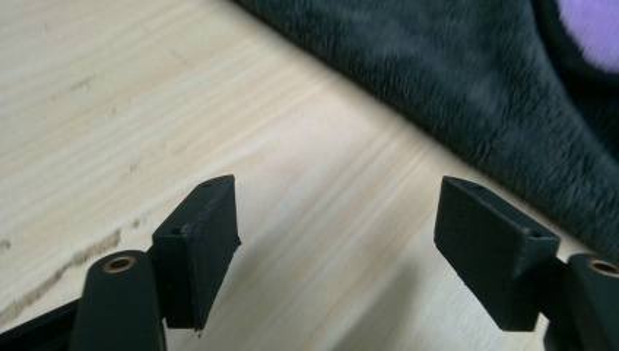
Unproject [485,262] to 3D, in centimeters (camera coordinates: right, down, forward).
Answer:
(4.3, 2.1, 7.7)

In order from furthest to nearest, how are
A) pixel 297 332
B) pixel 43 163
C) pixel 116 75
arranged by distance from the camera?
pixel 116 75 > pixel 43 163 > pixel 297 332

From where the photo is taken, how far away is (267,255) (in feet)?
0.38

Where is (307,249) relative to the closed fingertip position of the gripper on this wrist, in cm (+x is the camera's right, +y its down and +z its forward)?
(-1.0, 2.0, 0.3)

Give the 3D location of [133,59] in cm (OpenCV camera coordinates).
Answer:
(-9.0, -6.0, 16.2)

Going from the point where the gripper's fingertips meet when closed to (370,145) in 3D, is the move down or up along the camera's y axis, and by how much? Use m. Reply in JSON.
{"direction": "up", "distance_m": 0.021}

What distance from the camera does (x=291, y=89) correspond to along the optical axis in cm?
15.5

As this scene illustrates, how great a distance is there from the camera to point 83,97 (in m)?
0.15

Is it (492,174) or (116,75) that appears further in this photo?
(116,75)

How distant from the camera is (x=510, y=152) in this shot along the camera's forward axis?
0.417ft

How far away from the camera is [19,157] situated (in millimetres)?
130

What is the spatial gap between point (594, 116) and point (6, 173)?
0.25 metres

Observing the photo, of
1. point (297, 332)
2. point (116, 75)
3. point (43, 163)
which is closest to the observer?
point (297, 332)

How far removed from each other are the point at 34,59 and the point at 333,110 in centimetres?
15.3

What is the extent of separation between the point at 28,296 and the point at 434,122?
16.5cm

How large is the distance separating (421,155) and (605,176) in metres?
0.07

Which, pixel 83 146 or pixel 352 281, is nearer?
pixel 352 281

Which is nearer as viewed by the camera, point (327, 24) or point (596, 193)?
point (596, 193)

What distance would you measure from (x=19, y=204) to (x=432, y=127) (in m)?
0.17

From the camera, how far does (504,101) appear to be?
0.14 m

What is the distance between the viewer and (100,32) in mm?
171

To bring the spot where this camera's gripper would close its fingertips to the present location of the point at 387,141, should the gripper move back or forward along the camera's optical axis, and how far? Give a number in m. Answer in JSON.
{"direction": "forward", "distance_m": 0.029}

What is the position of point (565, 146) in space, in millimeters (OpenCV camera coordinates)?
(100, -11, 123)

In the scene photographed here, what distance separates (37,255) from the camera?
0.365 ft

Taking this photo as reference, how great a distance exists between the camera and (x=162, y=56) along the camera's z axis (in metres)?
0.16

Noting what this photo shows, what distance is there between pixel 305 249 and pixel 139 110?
10.0cm

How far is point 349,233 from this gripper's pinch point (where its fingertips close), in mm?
17
